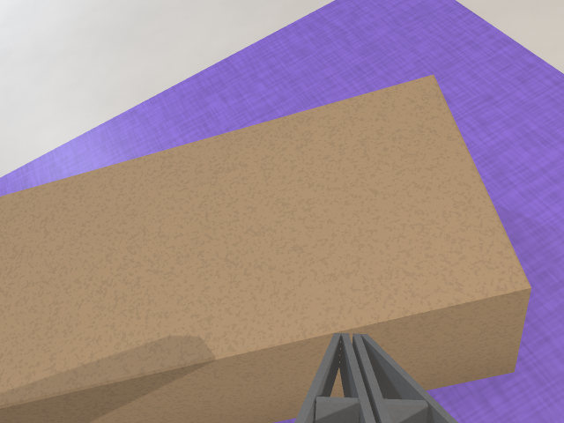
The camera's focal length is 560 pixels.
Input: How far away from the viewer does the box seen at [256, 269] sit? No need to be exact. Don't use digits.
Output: Nineteen centimetres
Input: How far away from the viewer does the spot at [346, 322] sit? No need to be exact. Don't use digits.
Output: Seventeen centimetres
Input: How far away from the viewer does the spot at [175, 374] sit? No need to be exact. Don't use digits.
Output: Eighteen centimetres
